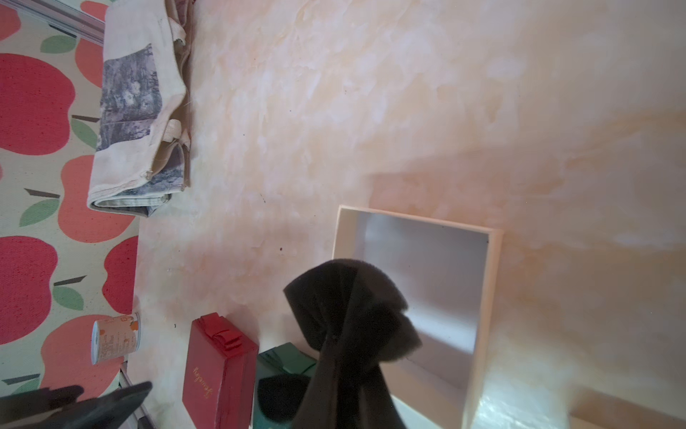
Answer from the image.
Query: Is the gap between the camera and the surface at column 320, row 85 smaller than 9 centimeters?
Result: No
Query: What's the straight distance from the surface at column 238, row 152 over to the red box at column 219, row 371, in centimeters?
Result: About 21.9 centimeters
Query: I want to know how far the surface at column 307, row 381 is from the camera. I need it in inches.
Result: About 4.9 inches
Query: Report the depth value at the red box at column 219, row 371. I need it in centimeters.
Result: About 21.6 centimeters
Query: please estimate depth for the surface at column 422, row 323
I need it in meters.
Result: About 0.143 meters
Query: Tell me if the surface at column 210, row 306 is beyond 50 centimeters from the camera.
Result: No
